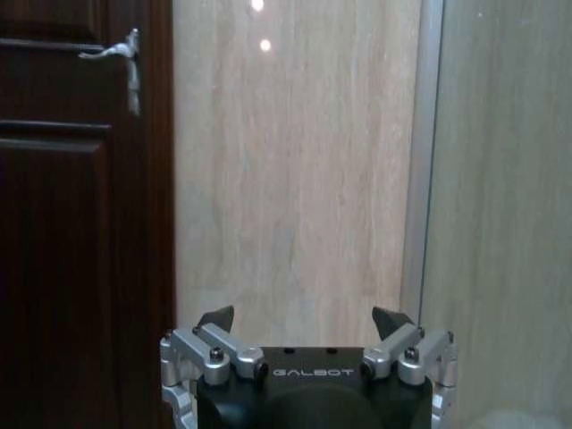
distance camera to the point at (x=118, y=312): 759 mm.
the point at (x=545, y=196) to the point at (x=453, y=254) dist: 215 mm.
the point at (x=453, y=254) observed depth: 621 mm.
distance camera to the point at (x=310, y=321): 657 mm.
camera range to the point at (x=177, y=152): 615 mm.
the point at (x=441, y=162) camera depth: 598 mm.
